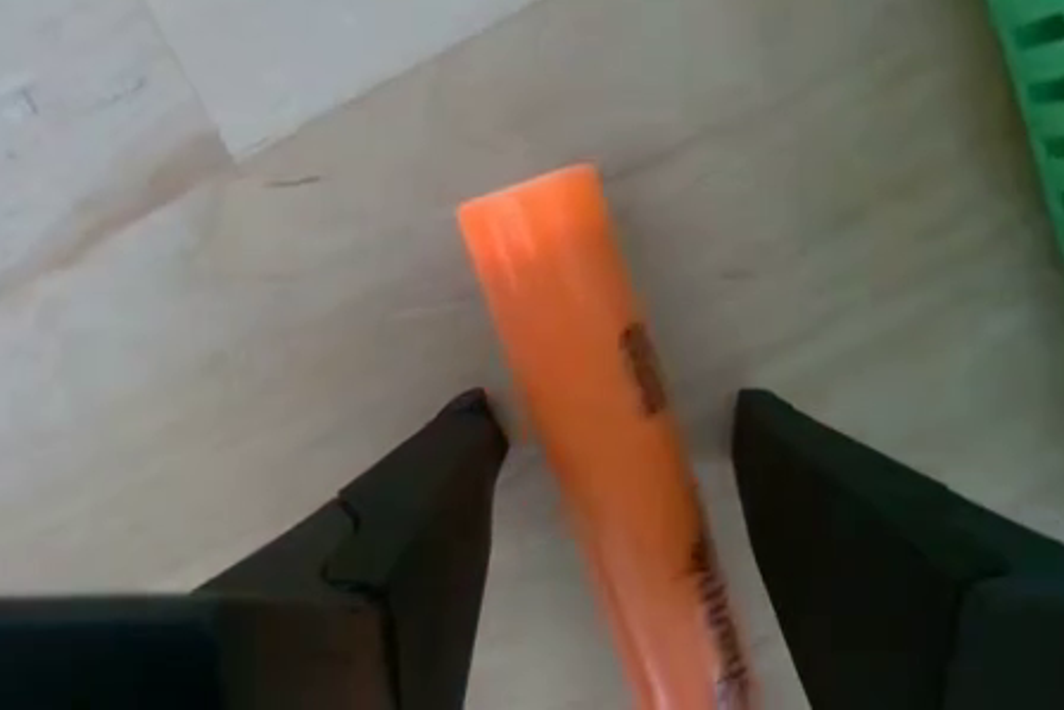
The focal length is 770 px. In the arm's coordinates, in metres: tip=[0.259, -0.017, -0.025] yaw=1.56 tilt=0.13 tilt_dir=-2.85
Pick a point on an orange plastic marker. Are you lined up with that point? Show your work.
Orange plastic marker: at (604, 402)
Going straight down, the gripper lands at: (604, 424)
Offset right in the picture ≈ 0.000 m
Offset up in the picture ≈ 0.009 m
Picture right, in the arm's axes = (cos(yaw), sin(yaw)) = (cos(1.56), sin(1.56)) = (0.011, 1.000)
Picture up, in the arm's axes = (-sin(yaw), cos(yaw)) = (-1.000, 0.011)
Move = offset right × picture right + offset up × picture up = 0.000 × (0.011, 1.000) + 0.009 × (-1.000, 0.011) = (-0.009, 0.000) m
New position = tip + move = (0.259, -0.017) + (-0.009, 0.000) = (0.250, -0.017) m
Length of the move = √((-0.009)² + 0.000²) = 0.009 m
Lined up (within 0.02 m)? 0.009 < 0.02, so yes
